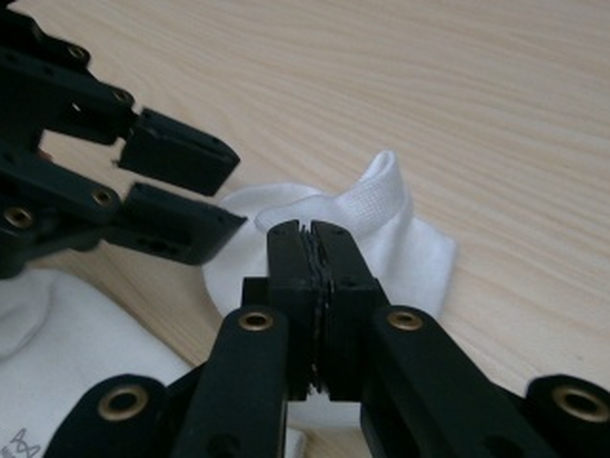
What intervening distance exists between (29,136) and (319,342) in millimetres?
122

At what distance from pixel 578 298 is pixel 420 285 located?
6.4 cm

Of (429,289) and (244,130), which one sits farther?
(244,130)

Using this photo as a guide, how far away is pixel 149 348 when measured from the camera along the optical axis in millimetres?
164

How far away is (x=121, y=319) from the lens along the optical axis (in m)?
0.172

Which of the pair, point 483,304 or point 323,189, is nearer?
point 483,304

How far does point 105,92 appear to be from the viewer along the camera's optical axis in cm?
13.3

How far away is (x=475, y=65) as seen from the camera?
0.866ft

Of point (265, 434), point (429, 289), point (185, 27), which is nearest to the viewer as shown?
point (265, 434)

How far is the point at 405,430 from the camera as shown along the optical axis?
64 mm

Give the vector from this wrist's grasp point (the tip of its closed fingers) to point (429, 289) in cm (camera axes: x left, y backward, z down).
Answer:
(-5.1, -5.8, 1.8)

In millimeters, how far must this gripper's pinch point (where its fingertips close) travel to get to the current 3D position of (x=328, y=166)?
115

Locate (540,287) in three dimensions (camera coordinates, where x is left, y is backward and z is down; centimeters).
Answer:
(-9.6, -17.9, 2.4)

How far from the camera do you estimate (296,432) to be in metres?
0.141

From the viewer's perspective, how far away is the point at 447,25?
29.0 cm

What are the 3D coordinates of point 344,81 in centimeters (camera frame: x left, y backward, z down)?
(-2.4, -26.1, -9.2)

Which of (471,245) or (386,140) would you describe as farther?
(386,140)

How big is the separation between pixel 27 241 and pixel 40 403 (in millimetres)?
97

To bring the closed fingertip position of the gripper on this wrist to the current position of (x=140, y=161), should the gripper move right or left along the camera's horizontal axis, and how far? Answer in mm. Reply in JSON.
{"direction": "left", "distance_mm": 59}

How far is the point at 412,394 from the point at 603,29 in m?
0.321

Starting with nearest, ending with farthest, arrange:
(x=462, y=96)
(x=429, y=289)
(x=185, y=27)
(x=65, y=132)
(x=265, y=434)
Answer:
1. (x=265, y=434)
2. (x=65, y=132)
3. (x=429, y=289)
4. (x=462, y=96)
5. (x=185, y=27)

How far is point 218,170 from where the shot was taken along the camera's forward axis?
0.157m

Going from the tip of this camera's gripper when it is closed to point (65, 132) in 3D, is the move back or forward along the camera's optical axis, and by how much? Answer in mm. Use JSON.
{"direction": "forward", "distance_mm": 23}

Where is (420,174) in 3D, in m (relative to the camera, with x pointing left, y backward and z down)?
(-0.058, -0.216, -0.028)

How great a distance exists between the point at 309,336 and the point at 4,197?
81mm

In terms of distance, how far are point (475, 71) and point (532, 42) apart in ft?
0.161

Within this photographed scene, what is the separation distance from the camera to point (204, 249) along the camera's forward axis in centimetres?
13.3
